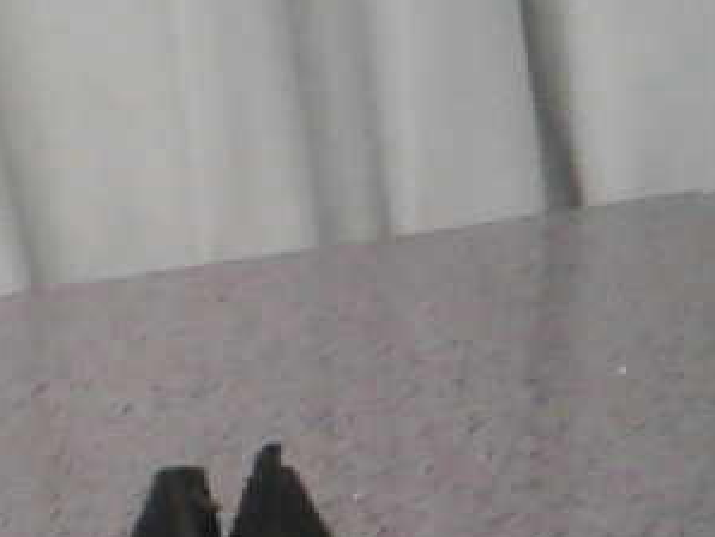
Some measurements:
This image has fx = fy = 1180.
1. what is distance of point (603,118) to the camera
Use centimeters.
67.5
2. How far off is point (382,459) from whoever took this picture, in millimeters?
432
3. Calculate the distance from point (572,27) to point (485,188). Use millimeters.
99
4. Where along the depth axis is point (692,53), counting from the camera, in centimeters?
66.7
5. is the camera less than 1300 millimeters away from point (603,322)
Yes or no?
yes
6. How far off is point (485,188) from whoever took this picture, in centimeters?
66.4
